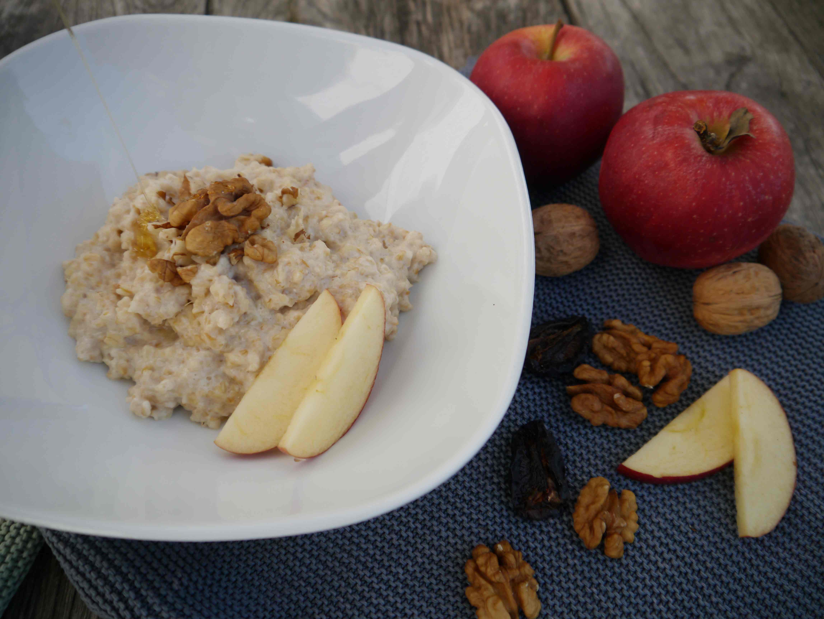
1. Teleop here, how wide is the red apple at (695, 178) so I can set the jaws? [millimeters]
About 78mm
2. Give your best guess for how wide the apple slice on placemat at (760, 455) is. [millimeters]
About 22mm
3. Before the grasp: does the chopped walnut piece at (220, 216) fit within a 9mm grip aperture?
No
